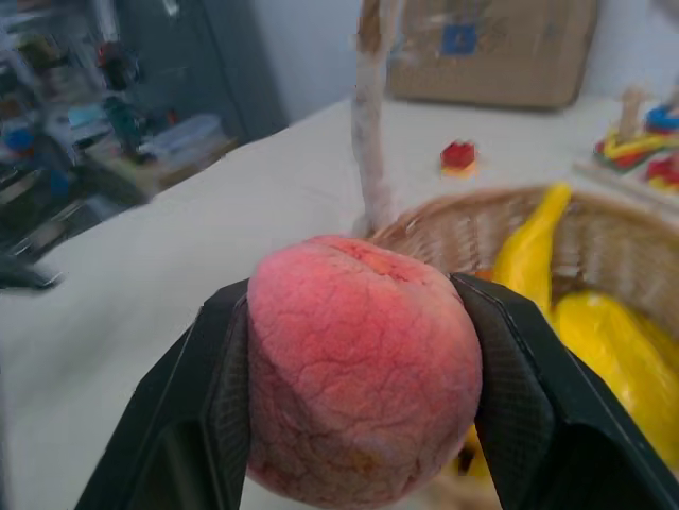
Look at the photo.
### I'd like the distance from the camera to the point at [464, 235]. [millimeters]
That's 305 millimetres.

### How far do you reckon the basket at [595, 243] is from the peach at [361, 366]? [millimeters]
Estimated: 242 millimetres.

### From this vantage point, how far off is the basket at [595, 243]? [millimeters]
Close to 253 millimetres.

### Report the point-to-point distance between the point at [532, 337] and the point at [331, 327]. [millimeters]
They're about 33 millimetres apart.

